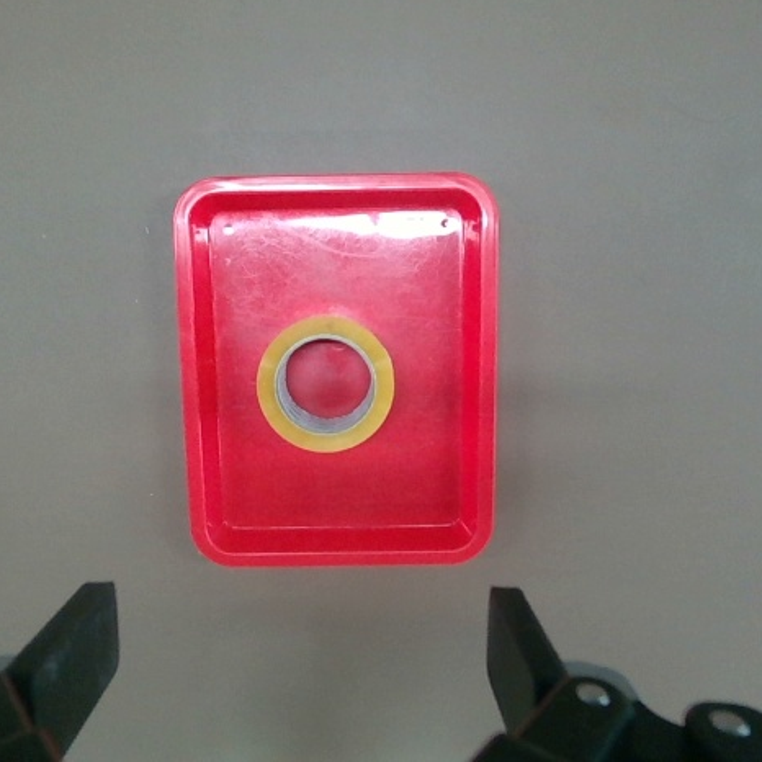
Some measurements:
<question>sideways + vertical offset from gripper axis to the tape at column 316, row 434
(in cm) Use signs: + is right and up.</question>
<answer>(-1.4, -3.2)</answer>
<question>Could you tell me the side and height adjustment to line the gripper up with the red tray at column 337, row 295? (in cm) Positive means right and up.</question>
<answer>(0.3, 8.1)</answer>
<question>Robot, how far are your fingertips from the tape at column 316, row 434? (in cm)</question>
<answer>35.6</answer>
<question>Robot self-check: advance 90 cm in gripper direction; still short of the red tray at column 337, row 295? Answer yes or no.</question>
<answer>No</answer>
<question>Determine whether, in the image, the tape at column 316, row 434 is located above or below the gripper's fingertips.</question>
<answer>Above</answer>
